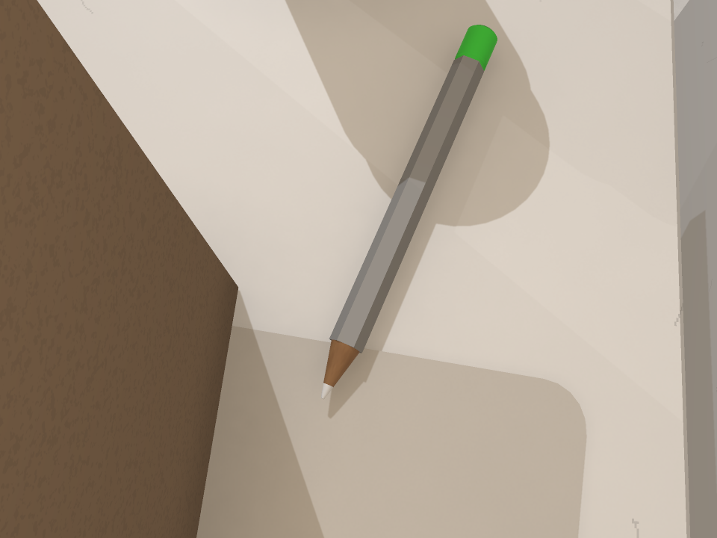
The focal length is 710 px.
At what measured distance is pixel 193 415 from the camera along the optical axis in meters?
0.185

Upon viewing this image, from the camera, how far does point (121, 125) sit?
0.373 ft

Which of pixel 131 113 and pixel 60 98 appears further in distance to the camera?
pixel 131 113

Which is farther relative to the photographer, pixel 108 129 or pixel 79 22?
pixel 79 22

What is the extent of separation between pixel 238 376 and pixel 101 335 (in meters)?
0.106

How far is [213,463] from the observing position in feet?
0.697

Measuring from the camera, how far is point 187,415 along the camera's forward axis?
0.180m

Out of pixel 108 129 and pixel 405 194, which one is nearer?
pixel 108 129

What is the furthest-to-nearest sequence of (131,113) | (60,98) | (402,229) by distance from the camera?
(131,113)
(402,229)
(60,98)

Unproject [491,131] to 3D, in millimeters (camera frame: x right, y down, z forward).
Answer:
(45, -47, 241)

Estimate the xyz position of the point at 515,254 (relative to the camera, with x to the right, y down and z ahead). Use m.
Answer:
(0.051, -0.005, 0.230)

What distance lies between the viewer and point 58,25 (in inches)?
9.90

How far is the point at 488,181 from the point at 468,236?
0.81 inches

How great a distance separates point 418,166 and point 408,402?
7.4cm

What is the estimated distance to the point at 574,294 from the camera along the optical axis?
227 millimetres

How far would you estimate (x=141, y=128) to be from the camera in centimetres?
24.1

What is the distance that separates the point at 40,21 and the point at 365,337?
5.72 inches

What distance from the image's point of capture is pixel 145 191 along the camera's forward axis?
129mm

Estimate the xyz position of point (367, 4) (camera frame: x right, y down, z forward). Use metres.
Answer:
(0.003, -0.095, 0.254)

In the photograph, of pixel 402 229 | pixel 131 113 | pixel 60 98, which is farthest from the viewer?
pixel 131 113

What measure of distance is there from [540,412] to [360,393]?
0.182 feet

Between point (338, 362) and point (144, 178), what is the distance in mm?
100

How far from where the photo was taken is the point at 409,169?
8.97 inches
